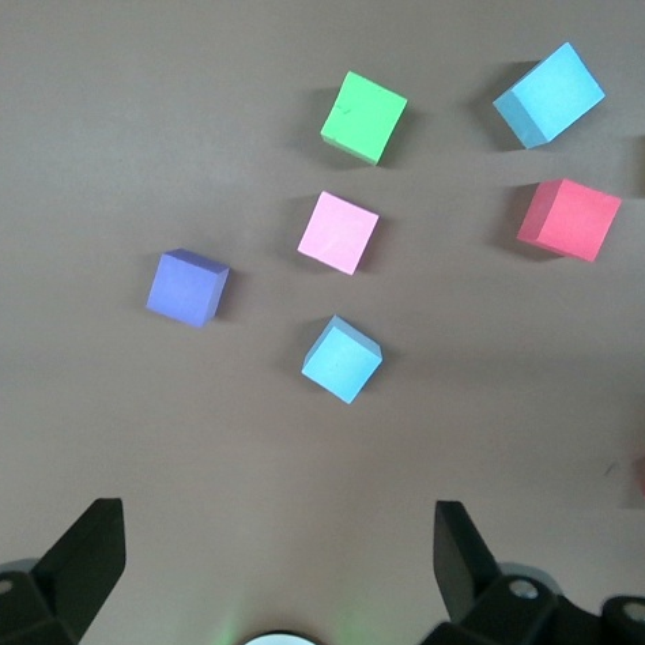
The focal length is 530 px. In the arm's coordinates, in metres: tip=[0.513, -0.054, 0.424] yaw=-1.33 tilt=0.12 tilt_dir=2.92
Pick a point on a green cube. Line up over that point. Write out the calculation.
Green cube: at (364, 117)
Spot straight below the gripper: (323, 312)
Error right in the picture ≈ 0.042 m
Error up in the picture ≈ 0.192 m
Picture right, in the arm's axes = (cos(yaw), sin(yaw)) = (cos(-1.33), sin(-1.33)) = (0.238, -0.971)
Picture up, in the arm's axes = (-sin(yaw), cos(yaw)) = (0.971, 0.238)
Move = error right · picture right + error up · picture up = 0.042 · (0.238, -0.971) + 0.192 · (0.971, 0.238) = (0.196, 0.005) m
Goal = tip + move = (0.513, -0.054) + (0.196, 0.005) = (0.709, -0.049) m
Length of the move = √(0.196² + 0.005²) = 0.196 m
Lined up to begin with (within 0.02 m)? 0.196 ≥ 0.02, so no
